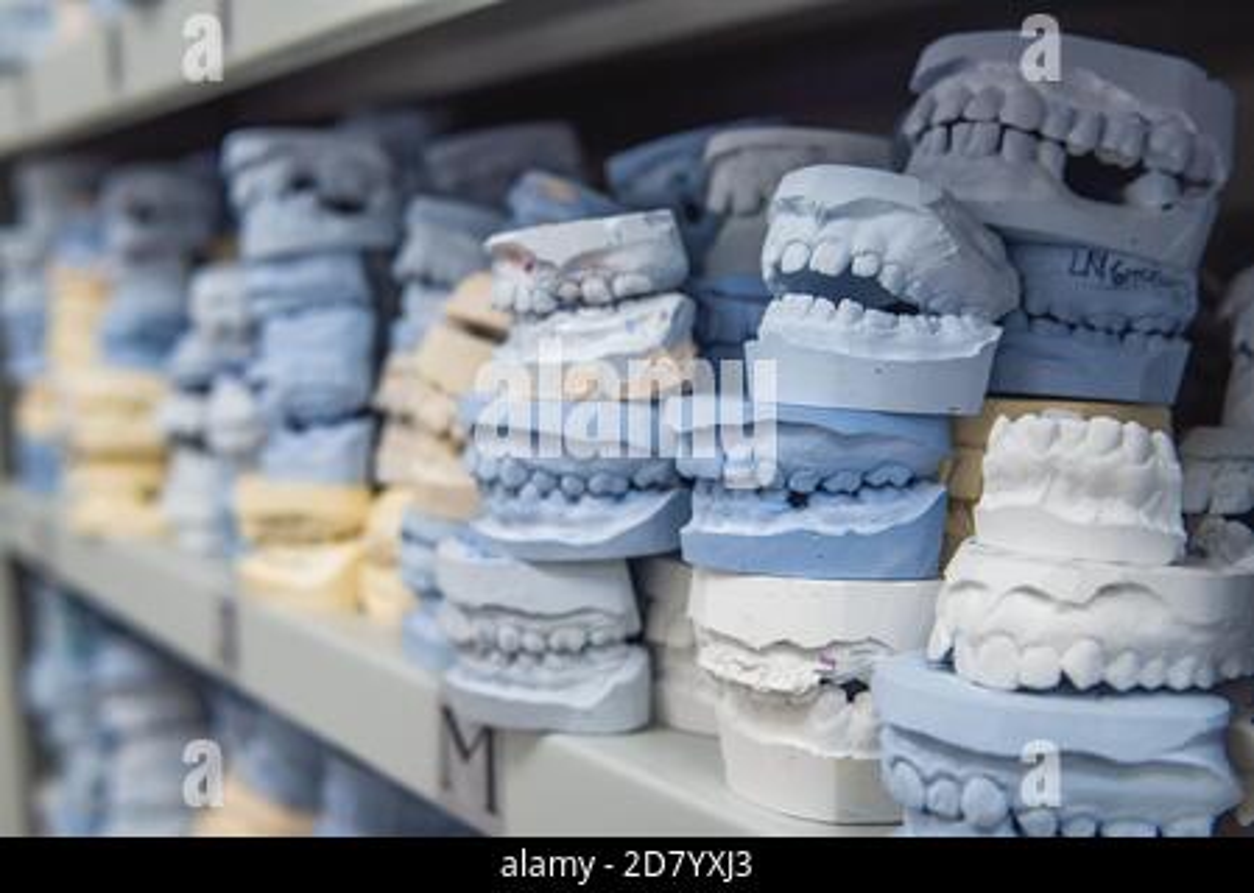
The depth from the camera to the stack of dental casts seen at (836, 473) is 49 cm.
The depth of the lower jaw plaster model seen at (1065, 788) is 44 cm.
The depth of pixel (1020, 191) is 48 cm.
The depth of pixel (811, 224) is 48 cm.
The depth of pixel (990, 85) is 49 cm.
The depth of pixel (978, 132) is 49 cm.
